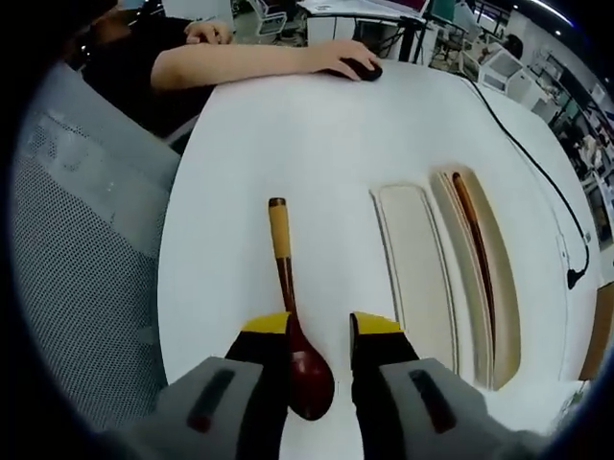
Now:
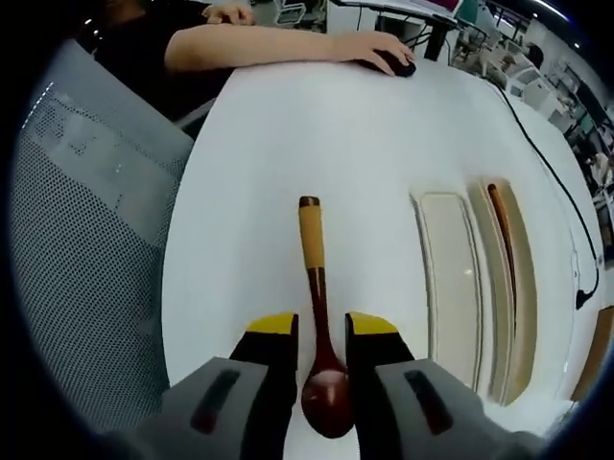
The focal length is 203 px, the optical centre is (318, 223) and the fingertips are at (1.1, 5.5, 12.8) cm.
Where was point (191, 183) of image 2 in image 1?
[180, 195]
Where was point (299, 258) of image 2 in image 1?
[271, 251]
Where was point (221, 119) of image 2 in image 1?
[204, 134]
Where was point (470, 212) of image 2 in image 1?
[432, 201]
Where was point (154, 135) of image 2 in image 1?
[144, 152]
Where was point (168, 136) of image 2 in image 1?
[157, 153]
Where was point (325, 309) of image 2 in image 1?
[293, 294]
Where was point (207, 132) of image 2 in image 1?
[193, 147]
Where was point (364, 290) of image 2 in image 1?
[328, 278]
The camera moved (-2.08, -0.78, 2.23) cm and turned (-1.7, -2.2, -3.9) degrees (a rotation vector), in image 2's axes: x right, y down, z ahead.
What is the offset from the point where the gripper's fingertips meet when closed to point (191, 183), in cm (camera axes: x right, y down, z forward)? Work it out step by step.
In image 1: (180, 195)
Lens distortion: too large to triangulate
Estimated depth: about 17.1 cm
Right of the camera: about -12.6 cm
Down from the camera: about -3.9 cm
From the fingertips = (right, down, depth) - fingertips = (-12.6, -3.9, 17.1) - (1.1, 5.5, 12.8) = (-13.7, -9.4, 4.3) cm
Between the fingers? no
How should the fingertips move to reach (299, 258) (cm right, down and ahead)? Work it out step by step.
In image 1: (271, 251)
Lens distortion: too large to triangulate
Estimated depth: about 14.3 cm
Right of the camera = (x - centre x) * depth / focal length = (299 - 318) * 14.3 / 203 = -1.3 cm
Down from the camera = (y - centre y) * depth / focal length = (258 - 223) * 14.3 / 203 = 2.5 cm
From the fingertips = (right, down, depth) - fingertips = (-1.3, 2.5, 14.3) - (1.1, 5.5, 12.8) = (-2.4, -3.0, 1.5) cm
Between the fingers? no
